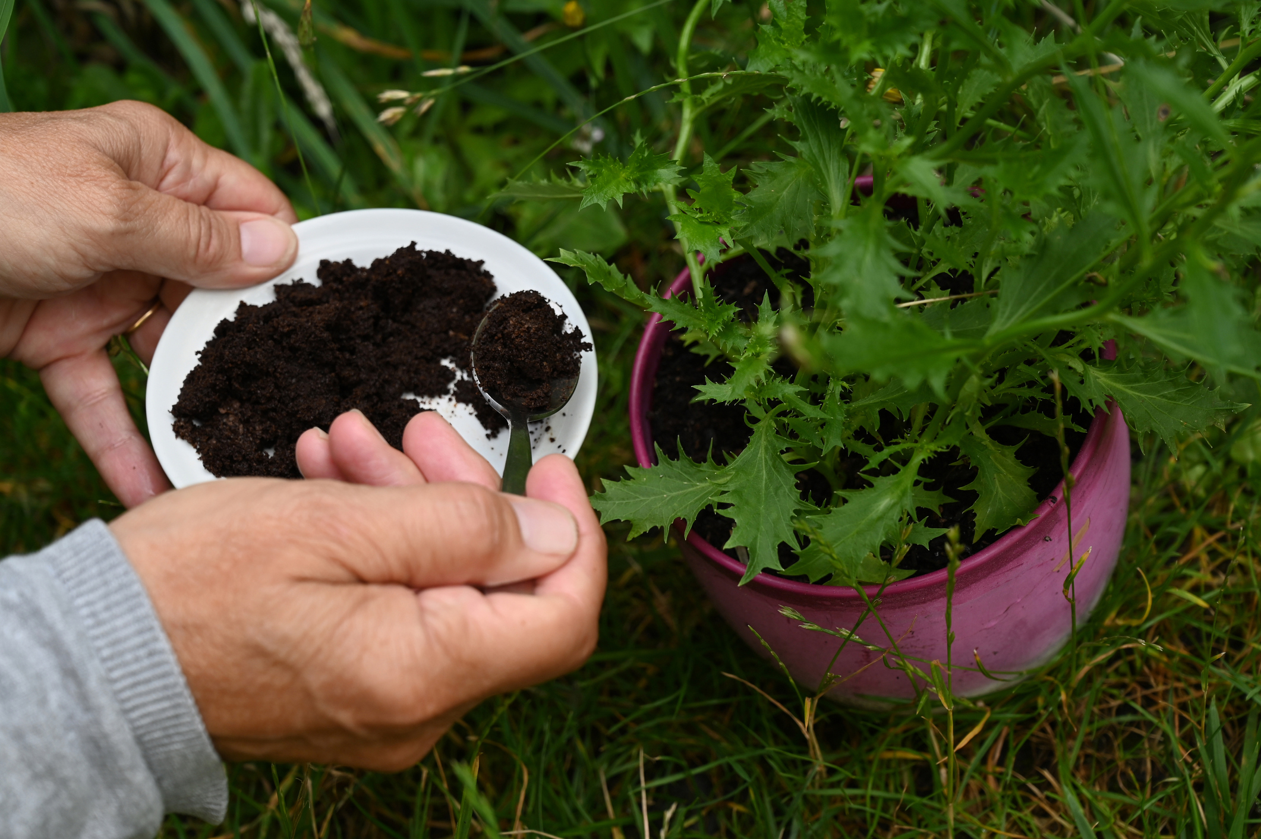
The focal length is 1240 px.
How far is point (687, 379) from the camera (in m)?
0.443
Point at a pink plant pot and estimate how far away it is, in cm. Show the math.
Position in the image: (914, 607)
Opposite edges: (684, 558), (1103, 588)
Size in pixels = √((1103 − 684)² + (588 − 558)²) = 420 px
Physical size ≈ 13.4 cm
Depth = focal length × physical size ÷ size in pixels = 1240 × 13.4 ÷ 420 = 39.6 cm
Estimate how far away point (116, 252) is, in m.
0.445
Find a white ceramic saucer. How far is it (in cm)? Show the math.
Position in the image: (368, 248)
Opposite edges: (157, 350), (576, 300)
Size in pixels = √((576 − 157)² + (350 − 300)²) = 422 px
Physical size ≈ 16.2 cm
Depth = focal length × physical size ÷ size in pixels = 1240 × 16.2 ÷ 422 = 47.6 cm
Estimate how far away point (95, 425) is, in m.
0.501
